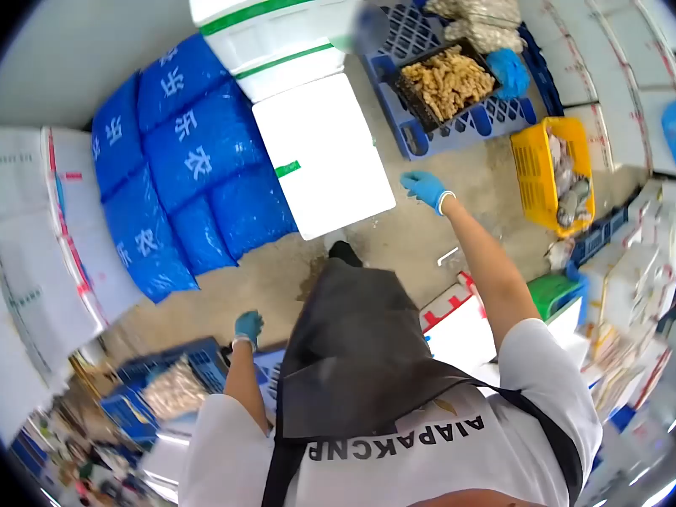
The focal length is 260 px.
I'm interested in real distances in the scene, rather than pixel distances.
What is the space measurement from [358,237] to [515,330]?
114.5 centimetres

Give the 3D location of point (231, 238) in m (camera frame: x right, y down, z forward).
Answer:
(-0.468, -0.063, 1.074)

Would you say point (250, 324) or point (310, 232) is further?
point (310, 232)

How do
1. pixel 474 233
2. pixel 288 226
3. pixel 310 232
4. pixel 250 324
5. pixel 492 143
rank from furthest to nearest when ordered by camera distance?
pixel 492 143
pixel 288 226
pixel 310 232
pixel 250 324
pixel 474 233

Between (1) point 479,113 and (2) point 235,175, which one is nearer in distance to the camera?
(2) point 235,175

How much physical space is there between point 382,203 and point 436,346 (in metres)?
0.687

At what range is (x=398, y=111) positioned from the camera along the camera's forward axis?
1.107m

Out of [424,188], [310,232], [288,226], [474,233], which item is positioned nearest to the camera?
[474,233]

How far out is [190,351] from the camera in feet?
4.160

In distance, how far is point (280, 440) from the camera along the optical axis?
181 mm

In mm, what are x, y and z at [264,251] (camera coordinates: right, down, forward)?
(-377, -8, 1294)

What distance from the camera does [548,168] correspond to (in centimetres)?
101.1

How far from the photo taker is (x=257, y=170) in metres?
0.933

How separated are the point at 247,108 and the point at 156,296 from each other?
0.956m

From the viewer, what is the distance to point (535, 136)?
1037 mm

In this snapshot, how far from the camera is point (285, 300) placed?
4.611 feet

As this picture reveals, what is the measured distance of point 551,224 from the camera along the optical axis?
112.1 cm

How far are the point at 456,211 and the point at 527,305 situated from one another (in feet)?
0.744

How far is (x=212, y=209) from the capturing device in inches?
39.57

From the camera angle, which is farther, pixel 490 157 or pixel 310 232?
pixel 490 157

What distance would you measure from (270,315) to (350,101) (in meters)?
1.162

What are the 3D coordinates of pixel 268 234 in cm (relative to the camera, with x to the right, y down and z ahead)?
(-29.2, -7.8, 106.6)

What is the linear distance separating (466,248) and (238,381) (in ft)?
1.615
